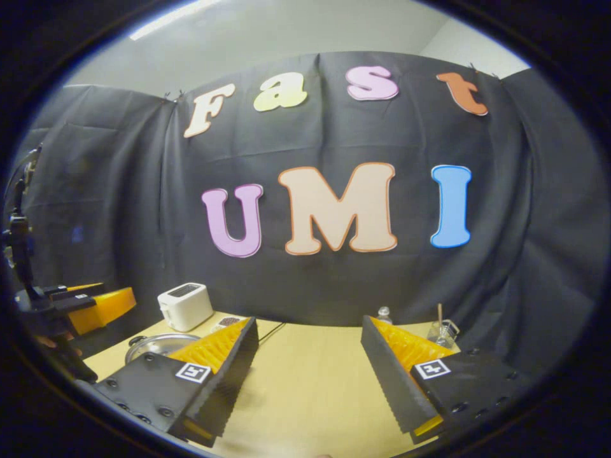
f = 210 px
larger camera distance the surface at (x=203, y=227) or the surface at (x=331, y=250) = The surface at (x=203, y=227).
real distance the surface at (x=280, y=338) to the surface at (x=304, y=103) = 98cm.
sensor-to-surface at (x=464, y=207) distance = 53cm.
the surface at (x=203, y=227) to the surface at (x=160, y=320) straight line = 54cm.
viewer distance to the surface at (x=280, y=338) = 64cm.
depth to the surface at (x=160, y=320) = 67cm.
distance camera to the surface at (x=304, y=103) = 62cm.
camera-to-surface at (x=345, y=270) distance = 66cm.
